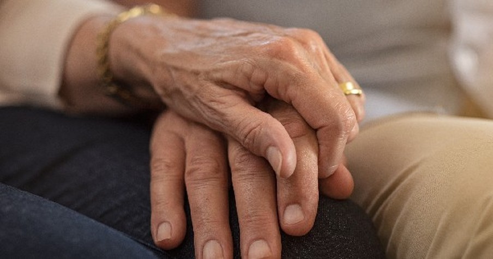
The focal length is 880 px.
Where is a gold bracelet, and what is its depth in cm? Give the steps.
Position in the image: (104, 58)
Edge pixels: (114, 97), (132, 8)
Size in pixels = sqrt((132 - 114)^2 + (97 - 8)^2) = 91 px
Physical size: about 5.2 cm
Depth = focal length * physical size / size in pixels = 880 * 5.2 / 91 = 50.3 cm
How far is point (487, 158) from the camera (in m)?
0.382
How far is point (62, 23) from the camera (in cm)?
52.2
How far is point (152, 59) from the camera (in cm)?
45.6
